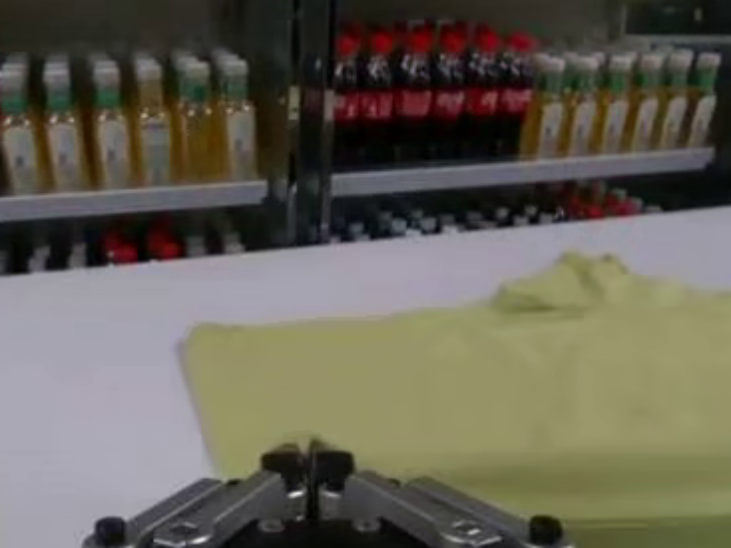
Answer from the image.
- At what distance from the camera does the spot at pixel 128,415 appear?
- ~39.7 cm.
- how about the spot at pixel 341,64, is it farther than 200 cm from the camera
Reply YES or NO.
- NO.
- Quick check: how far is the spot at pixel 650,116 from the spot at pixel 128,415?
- ~133.9 cm.
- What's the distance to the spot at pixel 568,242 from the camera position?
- ~75.2 cm.
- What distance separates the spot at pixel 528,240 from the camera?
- ~74.3 cm.
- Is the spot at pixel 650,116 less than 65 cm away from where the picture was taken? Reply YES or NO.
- NO.
